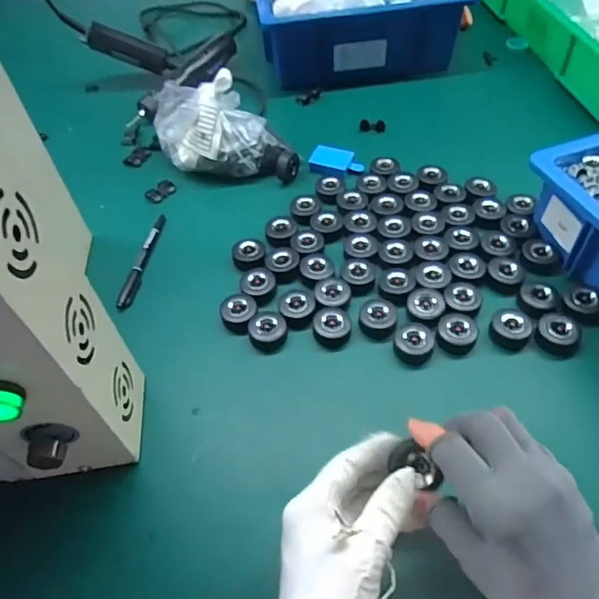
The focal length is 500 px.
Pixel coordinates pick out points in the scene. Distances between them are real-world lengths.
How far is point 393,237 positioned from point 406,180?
0.102m

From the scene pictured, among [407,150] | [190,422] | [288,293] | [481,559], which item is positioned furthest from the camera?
[407,150]

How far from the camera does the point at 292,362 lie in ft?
1.574

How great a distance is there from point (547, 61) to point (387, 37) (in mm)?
243

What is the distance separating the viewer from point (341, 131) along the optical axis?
27.59 inches

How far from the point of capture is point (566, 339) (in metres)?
0.461

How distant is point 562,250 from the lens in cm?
51.3

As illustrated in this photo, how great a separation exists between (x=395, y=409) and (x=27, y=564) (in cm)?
32.3

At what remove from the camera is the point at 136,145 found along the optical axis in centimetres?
70.4

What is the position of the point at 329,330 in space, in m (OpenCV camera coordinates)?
(0.029, 0.030, 0.478)

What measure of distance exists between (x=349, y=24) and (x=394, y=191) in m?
0.288

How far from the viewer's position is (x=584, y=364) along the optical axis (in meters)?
0.464

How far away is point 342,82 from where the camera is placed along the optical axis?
76.7 cm

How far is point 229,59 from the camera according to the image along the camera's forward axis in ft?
2.587

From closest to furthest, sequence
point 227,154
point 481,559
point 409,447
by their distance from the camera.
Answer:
1. point 481,559
2. point 409,447
3. point 227,154

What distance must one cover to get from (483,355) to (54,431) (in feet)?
1.220

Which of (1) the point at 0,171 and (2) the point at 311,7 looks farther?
(2) the point at 311,7

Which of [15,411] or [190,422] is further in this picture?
[190,422]

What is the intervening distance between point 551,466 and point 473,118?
56.5 centimetres

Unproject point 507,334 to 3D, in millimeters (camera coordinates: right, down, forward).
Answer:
(194, 33, 465)

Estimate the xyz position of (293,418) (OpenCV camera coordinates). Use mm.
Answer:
(-5, 108, 451)

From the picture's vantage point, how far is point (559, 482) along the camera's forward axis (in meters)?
0.294

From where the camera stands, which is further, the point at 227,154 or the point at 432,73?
the point at 432,73
